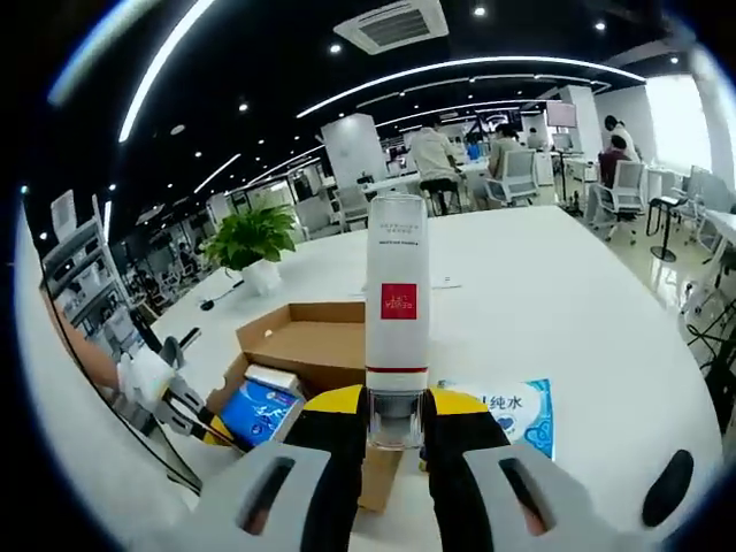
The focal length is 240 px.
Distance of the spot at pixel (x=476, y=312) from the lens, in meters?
0.44 meters or so.
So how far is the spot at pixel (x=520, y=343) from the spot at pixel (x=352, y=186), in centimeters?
Just about 337 centimeters.
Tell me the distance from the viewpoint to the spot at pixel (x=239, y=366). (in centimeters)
Looks like 34 centimeters.
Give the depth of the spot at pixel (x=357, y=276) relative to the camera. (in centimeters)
That's 73 centimeters.
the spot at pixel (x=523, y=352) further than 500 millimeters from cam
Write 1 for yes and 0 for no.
0
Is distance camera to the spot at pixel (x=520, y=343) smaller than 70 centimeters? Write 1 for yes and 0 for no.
1
